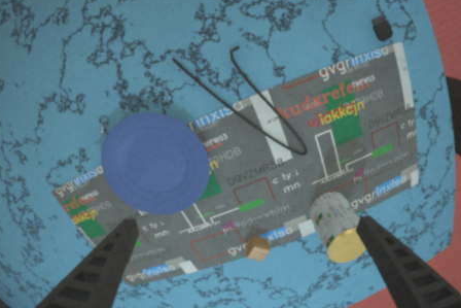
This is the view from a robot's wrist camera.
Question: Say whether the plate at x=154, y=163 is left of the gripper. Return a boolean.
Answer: True

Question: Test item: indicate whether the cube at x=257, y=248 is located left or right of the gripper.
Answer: Right

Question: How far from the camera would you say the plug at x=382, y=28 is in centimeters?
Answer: 30.0cm

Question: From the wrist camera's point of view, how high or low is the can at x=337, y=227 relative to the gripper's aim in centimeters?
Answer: Down 16.7cm

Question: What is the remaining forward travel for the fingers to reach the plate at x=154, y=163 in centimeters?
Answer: 27.2cm

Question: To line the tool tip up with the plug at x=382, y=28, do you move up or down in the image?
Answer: Up

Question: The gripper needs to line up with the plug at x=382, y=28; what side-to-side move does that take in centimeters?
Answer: Right 23.0cm

